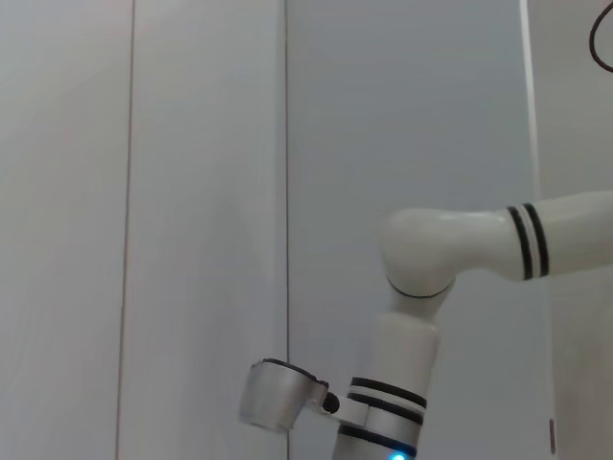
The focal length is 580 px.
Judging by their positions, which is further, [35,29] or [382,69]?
[382,69]

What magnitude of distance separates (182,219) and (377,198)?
326mm

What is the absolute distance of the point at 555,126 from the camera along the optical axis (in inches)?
72.00

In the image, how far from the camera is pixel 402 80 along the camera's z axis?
887 mm

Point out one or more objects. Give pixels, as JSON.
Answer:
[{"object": "small silver knob", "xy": [277, 392]}]

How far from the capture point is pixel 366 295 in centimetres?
85.8

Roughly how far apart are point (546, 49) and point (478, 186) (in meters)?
1.271

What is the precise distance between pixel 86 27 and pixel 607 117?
1678 millimetres

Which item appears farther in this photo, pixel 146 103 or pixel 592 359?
pixel 592 359

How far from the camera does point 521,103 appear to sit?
82.3 cm

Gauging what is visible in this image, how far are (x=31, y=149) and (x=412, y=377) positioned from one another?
14.59 inches

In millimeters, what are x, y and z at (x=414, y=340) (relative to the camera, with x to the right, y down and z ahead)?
(100, 95, 512)

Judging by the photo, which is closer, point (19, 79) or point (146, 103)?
point (19, 79)

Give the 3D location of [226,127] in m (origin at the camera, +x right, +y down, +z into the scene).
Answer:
(-0.097, -0.139, 0.774)

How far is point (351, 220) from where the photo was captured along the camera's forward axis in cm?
88.1

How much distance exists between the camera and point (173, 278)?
642 mm

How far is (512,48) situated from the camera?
841 millimetres

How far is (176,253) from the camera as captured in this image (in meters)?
0.651
